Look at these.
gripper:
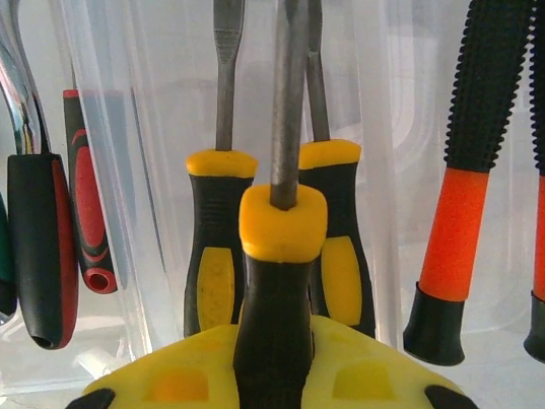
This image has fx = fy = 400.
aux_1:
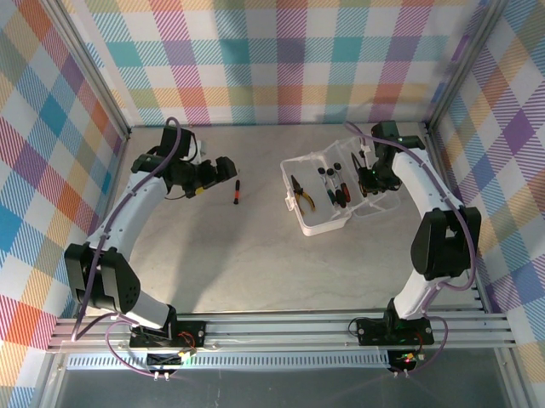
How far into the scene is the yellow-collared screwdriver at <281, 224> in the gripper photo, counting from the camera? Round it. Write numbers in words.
Seven centimetres.

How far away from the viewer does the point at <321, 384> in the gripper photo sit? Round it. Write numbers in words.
Six centimetres.

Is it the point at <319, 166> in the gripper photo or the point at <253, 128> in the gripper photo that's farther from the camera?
The point at <253, 128> in the gripper photo.

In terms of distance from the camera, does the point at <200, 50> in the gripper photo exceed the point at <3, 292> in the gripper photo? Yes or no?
Yes.

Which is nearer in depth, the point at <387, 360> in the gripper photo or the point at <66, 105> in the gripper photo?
The point at <387, 360> in the gripper photo.

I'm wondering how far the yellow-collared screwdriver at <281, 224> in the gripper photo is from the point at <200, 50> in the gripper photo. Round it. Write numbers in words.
Sixteen centimetres.

